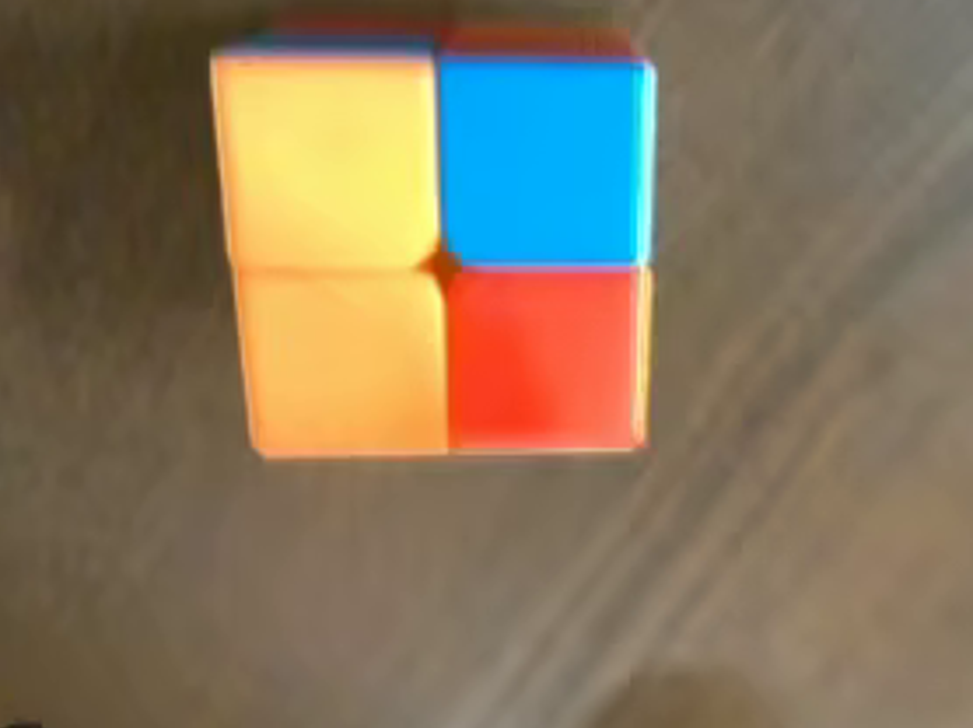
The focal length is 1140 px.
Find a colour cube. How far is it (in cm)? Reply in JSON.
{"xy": [432, 148], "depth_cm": 13.1}
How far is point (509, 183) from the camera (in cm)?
13.3
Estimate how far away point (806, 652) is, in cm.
22.5
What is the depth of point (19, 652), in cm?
20.8
